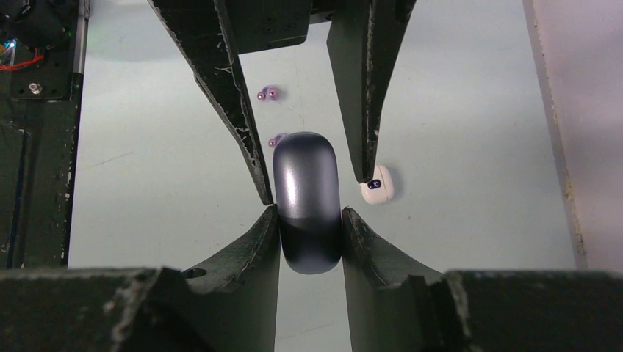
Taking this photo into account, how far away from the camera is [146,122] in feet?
1.45

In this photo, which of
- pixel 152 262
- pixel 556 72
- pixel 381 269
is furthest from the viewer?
pixel 556 72

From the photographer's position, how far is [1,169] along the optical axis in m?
0.41

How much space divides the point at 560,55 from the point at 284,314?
1.924ft

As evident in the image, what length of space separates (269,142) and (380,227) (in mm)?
197

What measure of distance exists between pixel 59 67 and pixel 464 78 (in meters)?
0.60

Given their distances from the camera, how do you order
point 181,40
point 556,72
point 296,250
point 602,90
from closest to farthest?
point 181,40, point 296,250, point 602,90, point 556,72

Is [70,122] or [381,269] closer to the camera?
[381,269]

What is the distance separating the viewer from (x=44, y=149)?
1.371 feet

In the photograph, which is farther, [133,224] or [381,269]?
[133,224]

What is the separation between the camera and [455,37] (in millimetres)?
518

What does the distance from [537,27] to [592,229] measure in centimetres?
34.9

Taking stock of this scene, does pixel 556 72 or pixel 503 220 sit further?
pixel 556 72

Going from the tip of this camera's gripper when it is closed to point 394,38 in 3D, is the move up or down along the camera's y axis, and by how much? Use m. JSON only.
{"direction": "up", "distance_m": 0.069}

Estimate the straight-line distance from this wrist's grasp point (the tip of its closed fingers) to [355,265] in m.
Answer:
0.05

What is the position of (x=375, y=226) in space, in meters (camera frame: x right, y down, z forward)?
(0.087, 0.070, 0.445)

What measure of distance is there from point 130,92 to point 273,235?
435 mm

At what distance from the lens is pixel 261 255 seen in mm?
91

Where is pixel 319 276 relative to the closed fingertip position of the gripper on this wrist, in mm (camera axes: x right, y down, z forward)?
(8, 117, 274)

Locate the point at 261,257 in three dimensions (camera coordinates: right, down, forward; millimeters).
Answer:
(-15, 23, 91)

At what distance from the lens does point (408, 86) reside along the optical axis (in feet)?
1.61

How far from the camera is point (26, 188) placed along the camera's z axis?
40.7cm

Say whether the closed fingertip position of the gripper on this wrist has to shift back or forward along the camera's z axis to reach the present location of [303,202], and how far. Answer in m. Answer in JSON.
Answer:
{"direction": "back", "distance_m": 0.025}

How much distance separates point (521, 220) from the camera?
469mm

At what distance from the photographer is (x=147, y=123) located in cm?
44.0

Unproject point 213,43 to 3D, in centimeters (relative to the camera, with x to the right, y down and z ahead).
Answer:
(-3.3, -4.4, 10.4)

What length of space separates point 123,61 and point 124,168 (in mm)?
159
